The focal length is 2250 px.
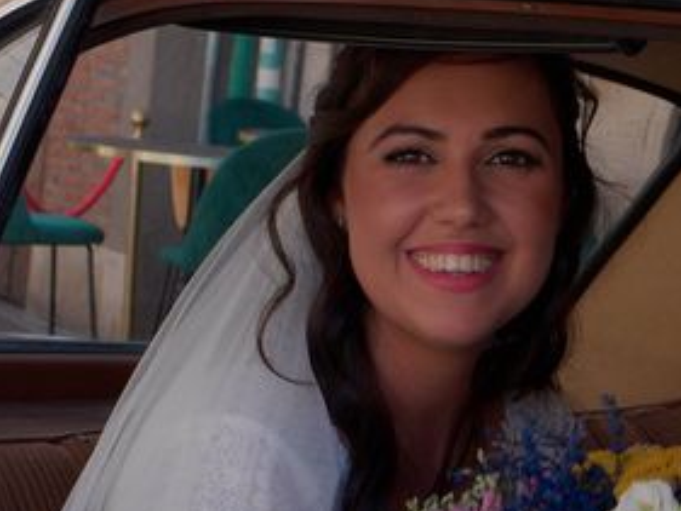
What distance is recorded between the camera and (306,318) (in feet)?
8.03

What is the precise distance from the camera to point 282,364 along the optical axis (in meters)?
2.36

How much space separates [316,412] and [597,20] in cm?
91

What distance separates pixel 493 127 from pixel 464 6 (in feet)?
2.72

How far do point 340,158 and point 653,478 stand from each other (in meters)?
0.71

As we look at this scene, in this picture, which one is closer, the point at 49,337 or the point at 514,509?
the point at 514,509

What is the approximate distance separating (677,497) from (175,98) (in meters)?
2.08

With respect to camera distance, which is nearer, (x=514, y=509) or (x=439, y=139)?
(x=514, y=509)

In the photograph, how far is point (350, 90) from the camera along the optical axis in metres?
2.34

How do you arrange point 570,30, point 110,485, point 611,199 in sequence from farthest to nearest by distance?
point 611,199, point 110,485, point 570,30

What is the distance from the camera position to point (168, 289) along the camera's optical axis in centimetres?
368

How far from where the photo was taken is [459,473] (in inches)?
86.1

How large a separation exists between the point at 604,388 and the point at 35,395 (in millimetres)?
786

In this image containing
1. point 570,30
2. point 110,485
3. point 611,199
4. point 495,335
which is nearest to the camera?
point 570,30

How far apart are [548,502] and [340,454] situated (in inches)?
19.4

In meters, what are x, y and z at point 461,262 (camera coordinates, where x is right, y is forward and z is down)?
(0.13, 2.36, 0.01)

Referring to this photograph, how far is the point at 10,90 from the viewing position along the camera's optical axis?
5.27 feet

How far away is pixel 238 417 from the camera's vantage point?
2215mm

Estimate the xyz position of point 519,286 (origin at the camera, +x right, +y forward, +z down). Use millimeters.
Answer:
(192, 2407, 34)

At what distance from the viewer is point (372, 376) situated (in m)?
2.42

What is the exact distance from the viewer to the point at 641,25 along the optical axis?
148cm

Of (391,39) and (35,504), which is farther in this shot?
(35,504)

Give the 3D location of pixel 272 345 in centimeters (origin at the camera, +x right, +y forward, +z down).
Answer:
(-7, 238, 9)
